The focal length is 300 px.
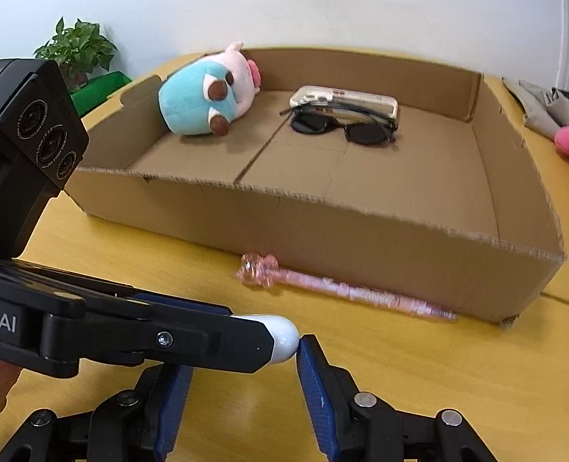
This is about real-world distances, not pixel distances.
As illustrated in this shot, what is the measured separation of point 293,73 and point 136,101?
0.793 ft

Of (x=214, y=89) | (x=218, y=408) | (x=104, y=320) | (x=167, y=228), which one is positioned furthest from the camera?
(x=214, y=89)

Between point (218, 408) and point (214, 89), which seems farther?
point (214, 89)

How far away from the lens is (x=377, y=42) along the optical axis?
71.0 centimetres

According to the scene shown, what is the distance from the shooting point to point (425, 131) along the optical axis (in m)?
0.336

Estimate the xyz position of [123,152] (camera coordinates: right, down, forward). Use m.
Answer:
(-0.197, -0.102, 0.328)

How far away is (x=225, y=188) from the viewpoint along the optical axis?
16.6 centimetres

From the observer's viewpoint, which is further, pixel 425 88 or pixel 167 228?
pixel 425 88

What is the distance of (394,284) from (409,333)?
0.034 metres

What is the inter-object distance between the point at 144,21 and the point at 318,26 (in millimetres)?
618

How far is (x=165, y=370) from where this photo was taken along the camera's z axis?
0.085m

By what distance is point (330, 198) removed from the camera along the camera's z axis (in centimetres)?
25.6

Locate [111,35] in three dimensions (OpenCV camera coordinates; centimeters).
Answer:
(-64.0, -80.4, 85.9)

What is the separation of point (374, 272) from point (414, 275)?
0.087 ft

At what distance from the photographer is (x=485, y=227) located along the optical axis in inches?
8.74

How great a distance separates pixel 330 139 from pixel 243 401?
0.907ft

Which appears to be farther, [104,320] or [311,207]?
[311,207]

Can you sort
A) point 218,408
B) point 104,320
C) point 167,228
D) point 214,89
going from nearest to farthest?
point 104,320 → point 218,408 → point 167,228 → point 214,89

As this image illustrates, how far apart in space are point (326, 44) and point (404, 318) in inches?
33.26

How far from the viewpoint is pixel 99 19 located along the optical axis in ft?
2.618

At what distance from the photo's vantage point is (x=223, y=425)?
0.144 metres

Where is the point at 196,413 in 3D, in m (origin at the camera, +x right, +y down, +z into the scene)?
(-0.050, 0.110, 0.150)

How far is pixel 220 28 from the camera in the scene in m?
0.795
